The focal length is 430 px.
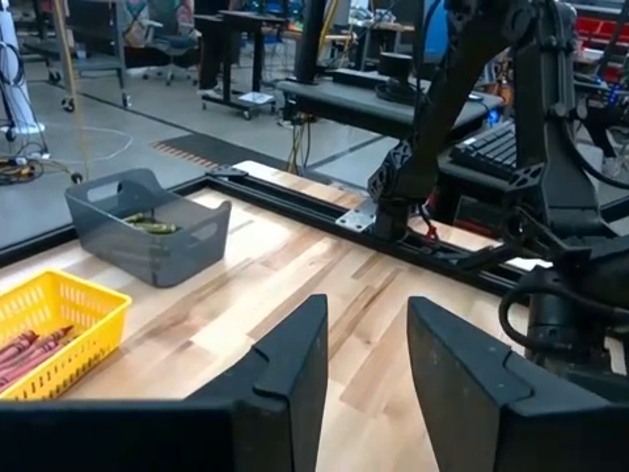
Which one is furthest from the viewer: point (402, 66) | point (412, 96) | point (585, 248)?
point (402, 66)

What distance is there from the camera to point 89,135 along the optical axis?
346.5cm

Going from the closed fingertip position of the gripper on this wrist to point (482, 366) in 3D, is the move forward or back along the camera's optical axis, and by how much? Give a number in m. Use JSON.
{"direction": "back", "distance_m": 0.041}

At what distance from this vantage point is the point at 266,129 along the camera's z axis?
13.571 feet

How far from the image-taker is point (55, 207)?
7.966 ft

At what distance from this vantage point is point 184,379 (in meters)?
0.422

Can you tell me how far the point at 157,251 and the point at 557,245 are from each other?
0.423 metres

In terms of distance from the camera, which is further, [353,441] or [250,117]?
[250,117]

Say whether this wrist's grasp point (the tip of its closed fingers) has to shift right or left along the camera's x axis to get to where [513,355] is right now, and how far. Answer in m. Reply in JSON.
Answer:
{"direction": "right", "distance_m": 0.020}

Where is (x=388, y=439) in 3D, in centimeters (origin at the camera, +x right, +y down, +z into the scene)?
(6.8, 18.8, 38.5)

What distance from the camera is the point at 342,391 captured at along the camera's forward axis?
0.430 meters

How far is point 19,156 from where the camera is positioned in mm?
2889

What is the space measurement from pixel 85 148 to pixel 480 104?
2.912m

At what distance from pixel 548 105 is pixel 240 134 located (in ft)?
12.300

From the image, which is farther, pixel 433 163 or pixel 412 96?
pixel 412 96

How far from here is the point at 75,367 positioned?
39.4 centimetres

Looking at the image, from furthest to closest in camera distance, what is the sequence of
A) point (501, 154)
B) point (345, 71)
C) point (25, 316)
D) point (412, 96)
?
point (345, 71) > point (412, 96) > point (501, 154) > point (25, 316)

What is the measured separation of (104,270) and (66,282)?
0.365 feet

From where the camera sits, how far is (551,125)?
1.209 ft

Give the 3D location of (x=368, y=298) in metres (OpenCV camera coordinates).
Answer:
(0.074, 0.084, 0.574)

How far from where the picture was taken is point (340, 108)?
3.390 ft

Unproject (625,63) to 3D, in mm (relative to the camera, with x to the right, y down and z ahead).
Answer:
(2684, -1487, 3528)

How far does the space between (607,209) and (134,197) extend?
657 mm

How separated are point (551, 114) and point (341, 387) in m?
0.327

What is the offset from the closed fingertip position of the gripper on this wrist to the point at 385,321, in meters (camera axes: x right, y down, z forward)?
(0.076, 0.089, 0.426)

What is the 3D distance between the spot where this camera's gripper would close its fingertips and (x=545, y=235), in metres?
0.292

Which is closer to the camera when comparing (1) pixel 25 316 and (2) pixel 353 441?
(2) pixel 353 441
